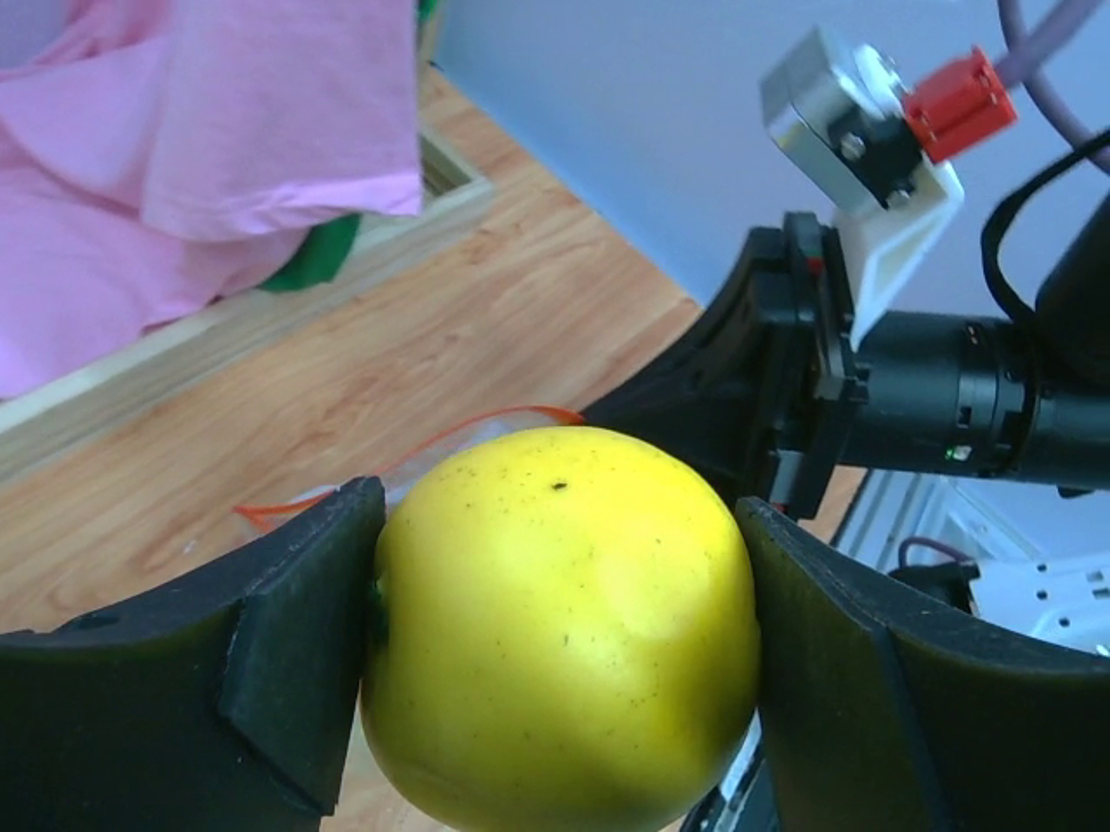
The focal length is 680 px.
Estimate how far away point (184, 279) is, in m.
0.42
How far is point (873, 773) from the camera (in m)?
0.08
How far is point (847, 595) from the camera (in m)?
0.09
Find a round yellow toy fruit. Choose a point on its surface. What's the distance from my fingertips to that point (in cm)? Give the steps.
Where the fingertips would meet: pixel (562, 506), depth ≈ 14.9 cm
Round yellow toy fruit: pixel (564, 668), depth ≈ 9.8 cm
Ahead = object depth − fingertip depth = 9.8 − 14.9 = -5.1 cm
Right of the fingertips ≈ 0.1 cm
Down from the fingertips ≈ 1.7 cm
Straight-line distance = √(ahead² + right² + down²) = √((-5.1)² + 0.1² + 1.7²) = 5.4 cm
